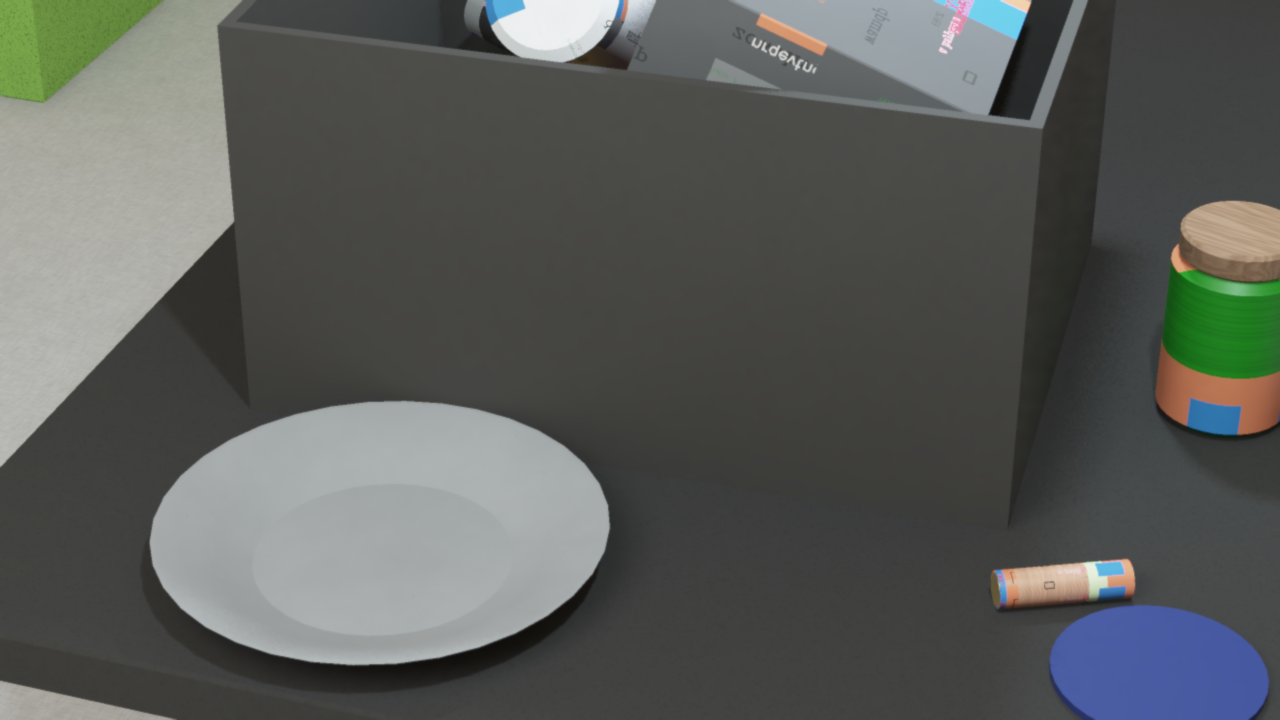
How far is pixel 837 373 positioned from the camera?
1319mm

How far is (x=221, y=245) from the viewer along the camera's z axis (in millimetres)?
1582

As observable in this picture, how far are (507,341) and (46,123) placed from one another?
1909 millimetres

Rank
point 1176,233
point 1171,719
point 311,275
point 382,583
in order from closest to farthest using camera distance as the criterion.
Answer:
point 1171,719, point 382,583, point 311,275, point 1176,233

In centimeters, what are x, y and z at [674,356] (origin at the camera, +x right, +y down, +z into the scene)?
(1.7, -0.2, 134.0)

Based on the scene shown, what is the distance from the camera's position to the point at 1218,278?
4.474ft

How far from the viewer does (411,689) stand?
4.040ft

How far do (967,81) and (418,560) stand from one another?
346mm

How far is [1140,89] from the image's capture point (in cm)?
176.0

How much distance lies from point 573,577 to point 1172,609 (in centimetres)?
28.1

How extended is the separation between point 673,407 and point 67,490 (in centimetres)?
30.7

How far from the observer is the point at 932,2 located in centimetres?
132.7

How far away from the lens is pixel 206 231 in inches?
115.37

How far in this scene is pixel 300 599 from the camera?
4.207ft

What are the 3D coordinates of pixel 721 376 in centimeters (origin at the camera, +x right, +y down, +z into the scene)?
(4.0, 0.8, 133.9)

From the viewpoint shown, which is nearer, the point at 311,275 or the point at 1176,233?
the point at 311,275

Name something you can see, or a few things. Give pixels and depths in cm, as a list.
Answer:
- battery (1062, 584): 127.6 cm
- jar (1223, 322): 136.9 cm

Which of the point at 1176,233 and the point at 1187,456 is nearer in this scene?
the point at 1187,456
